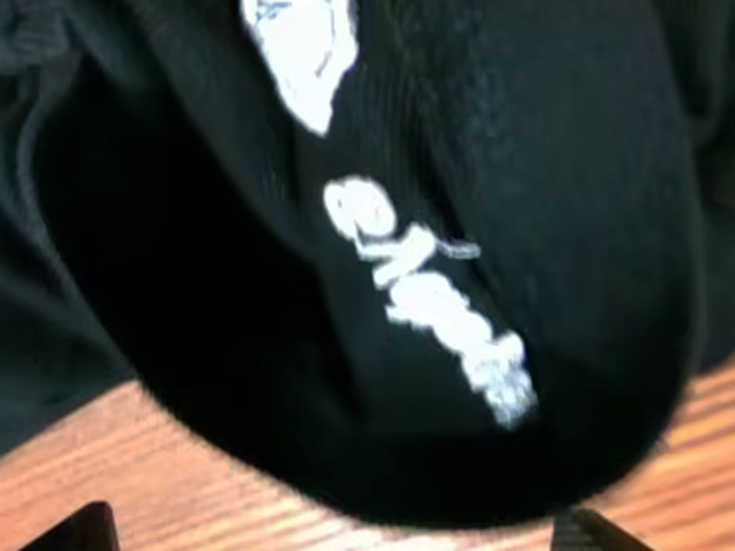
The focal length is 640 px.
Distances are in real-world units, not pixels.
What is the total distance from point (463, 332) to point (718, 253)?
0.145ft

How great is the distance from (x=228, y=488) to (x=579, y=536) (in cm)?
9.8

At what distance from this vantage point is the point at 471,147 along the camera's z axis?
0.094 m

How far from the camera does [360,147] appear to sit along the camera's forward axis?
9.9cm

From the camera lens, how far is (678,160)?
9.4 cm

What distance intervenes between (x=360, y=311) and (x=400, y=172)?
0.025m

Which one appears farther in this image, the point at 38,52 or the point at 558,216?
the point at 38,52

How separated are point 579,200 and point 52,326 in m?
0.117

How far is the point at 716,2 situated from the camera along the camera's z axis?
3.59 inches

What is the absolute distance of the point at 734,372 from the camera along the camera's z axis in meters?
0.119

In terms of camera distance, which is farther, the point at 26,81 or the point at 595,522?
the point at 26,81

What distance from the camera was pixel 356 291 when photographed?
10.8 centimetres

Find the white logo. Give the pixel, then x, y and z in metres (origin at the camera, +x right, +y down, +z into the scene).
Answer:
(437, 322), at (0.011, 0.008, 0.106)

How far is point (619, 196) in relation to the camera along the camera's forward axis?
3.72 inches

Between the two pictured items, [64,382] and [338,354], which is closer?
[338,354]

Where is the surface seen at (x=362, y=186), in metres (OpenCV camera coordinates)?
(-0.001, -0.014, 0.101)

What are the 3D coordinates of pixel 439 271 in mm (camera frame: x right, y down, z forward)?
(11, -1, 103)

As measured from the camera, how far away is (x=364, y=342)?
111 mm
